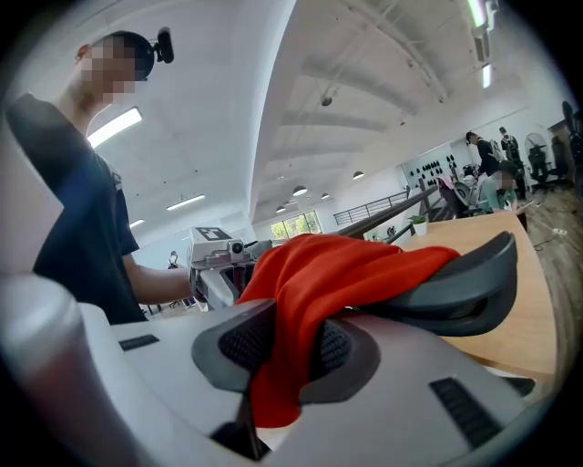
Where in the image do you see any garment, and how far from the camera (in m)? (336, 264), 0.08 meters
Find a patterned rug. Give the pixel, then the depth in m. This image doesn't seem to have a patterned rug in it.
